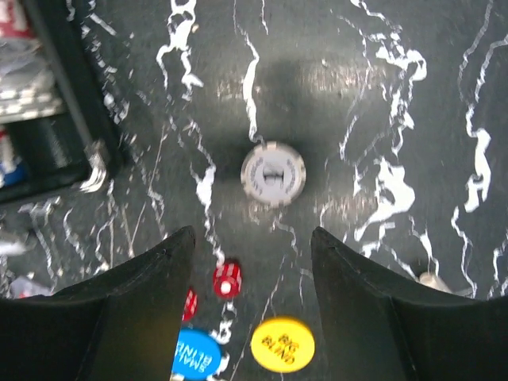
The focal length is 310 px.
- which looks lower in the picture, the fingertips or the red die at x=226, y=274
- The red die at x=226, y=274 is lower in the picture.
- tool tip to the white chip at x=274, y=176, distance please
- Something like 2.1 inches.
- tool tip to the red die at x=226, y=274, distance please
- Something like 3.3 inches.
